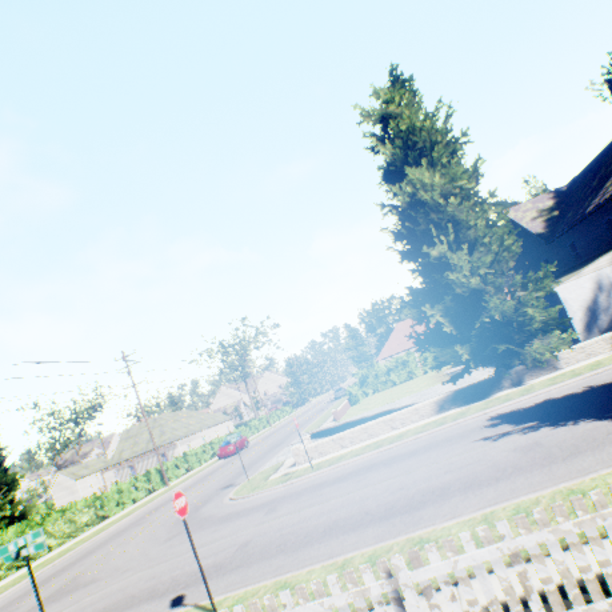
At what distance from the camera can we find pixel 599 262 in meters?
21.6

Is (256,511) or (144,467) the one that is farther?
(144,467)

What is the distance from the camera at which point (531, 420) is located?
12395mm

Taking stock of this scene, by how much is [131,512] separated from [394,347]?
45086 millimetres

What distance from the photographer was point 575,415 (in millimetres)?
11254

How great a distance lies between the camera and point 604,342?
706 inches

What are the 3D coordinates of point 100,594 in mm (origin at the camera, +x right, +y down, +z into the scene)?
(-5920, 8332, 11780)

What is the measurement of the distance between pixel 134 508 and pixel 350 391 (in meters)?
22.8

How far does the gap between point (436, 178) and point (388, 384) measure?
3266cm

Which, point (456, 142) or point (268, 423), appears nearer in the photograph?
point (456, 142)

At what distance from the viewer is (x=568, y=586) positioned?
13.3 ft

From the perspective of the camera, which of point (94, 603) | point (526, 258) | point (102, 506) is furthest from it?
point (526, 258)

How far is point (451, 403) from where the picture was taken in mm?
18810

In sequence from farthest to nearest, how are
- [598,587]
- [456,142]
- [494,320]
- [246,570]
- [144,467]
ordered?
1. [144,467]
2. [456,142]
3. [494,320]
4. [246,570]
5. [598,587]

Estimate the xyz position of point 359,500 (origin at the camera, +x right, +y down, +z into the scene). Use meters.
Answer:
(1.45, 5.30, 11.15)

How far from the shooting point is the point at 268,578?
8.42 meters

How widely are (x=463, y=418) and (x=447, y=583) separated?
41.6 ft

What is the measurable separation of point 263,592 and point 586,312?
2104 cm

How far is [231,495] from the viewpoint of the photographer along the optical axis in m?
18.9

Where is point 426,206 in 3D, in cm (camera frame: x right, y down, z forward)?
(529, -431, 1908)

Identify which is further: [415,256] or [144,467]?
[144,467]

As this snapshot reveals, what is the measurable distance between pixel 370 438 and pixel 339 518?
9.20 meters

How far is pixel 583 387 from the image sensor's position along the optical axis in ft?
45.9
